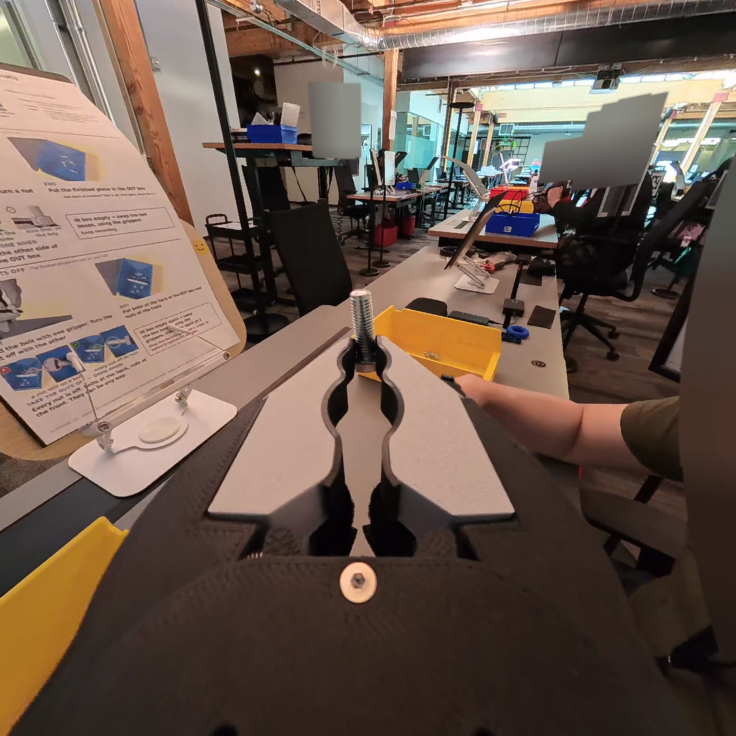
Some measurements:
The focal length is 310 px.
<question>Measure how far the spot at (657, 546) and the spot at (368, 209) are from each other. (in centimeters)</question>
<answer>around 500.5 cm</answer>
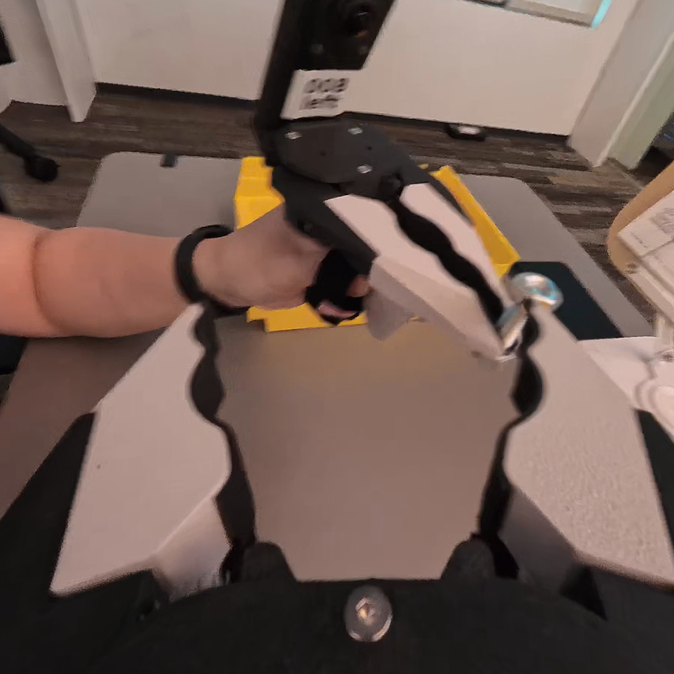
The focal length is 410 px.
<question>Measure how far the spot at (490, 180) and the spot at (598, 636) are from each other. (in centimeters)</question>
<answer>around 86.7 cm</answer>
